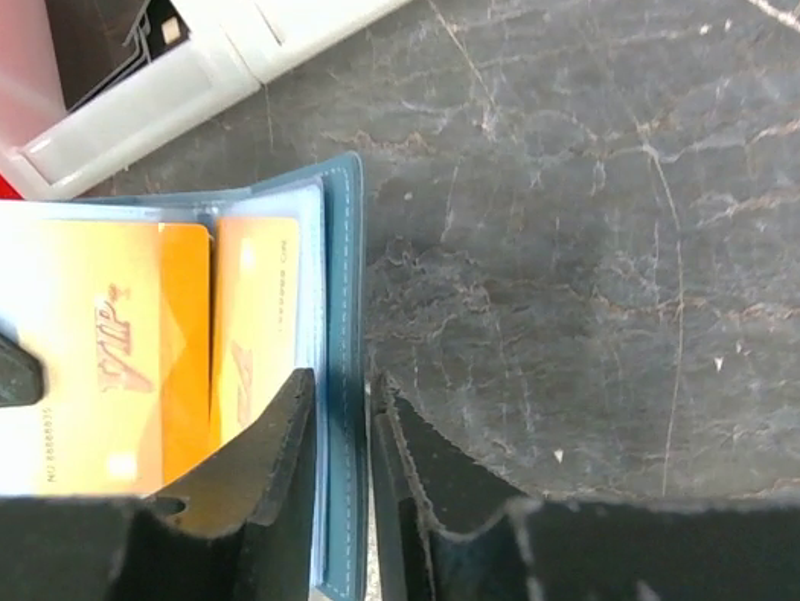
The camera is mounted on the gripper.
The tan-orange credit card located at <256, 244> is, relative to the gripper in this image, on the left.
The move from the wallet located at <328, 179> to the tan-orange credit card located at <256, 244> in camera left/right, up/down and forward/back is 1.9 cm to the left, 1.3 cm down and 2.0 cm forward.
